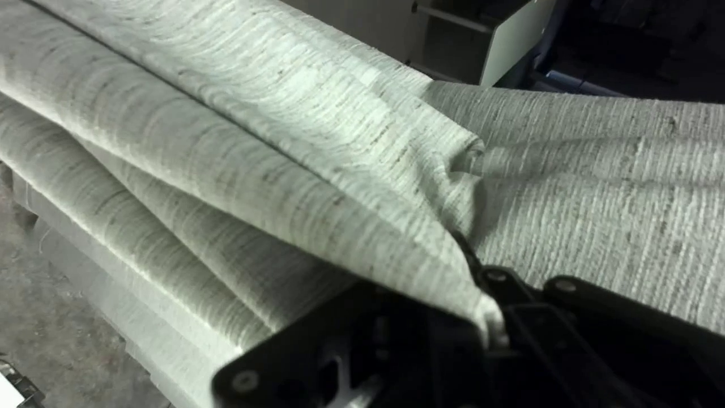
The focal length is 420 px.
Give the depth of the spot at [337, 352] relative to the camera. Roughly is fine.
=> 0.10 m
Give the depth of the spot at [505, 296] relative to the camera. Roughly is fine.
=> 0.12 m
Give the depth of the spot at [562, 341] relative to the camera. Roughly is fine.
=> 0.09 m
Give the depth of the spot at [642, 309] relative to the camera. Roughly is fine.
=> 0.11 m
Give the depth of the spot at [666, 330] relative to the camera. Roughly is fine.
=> 0.10 m
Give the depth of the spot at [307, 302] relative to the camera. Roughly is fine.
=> 0.14 m
